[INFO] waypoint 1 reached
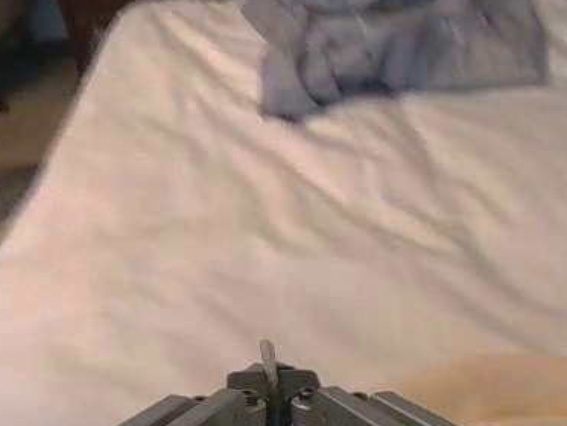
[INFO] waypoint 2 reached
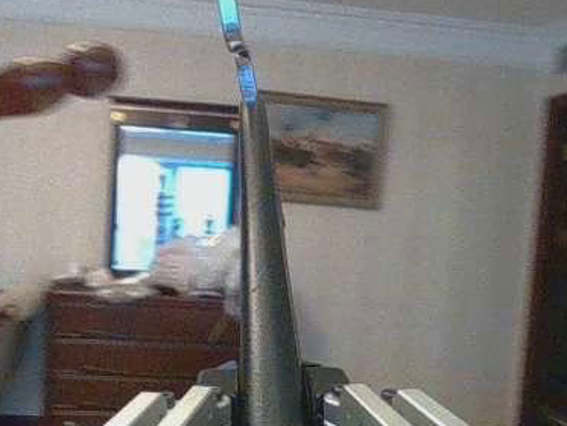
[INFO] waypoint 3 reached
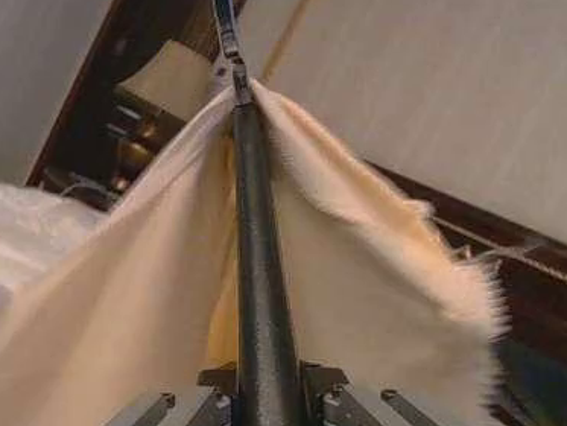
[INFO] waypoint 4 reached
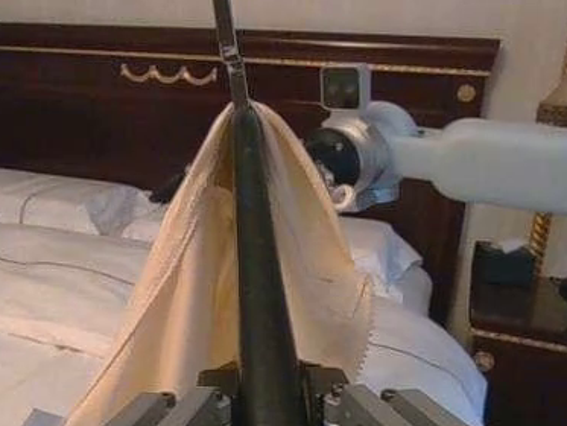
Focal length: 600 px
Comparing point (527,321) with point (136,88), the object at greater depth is point (136,88).
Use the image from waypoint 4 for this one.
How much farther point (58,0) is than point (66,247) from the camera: 85.1 centimetres.
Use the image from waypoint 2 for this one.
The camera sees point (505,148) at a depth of 370.3 centimetres.
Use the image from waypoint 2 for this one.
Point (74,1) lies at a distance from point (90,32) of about 18.4 centimetres.
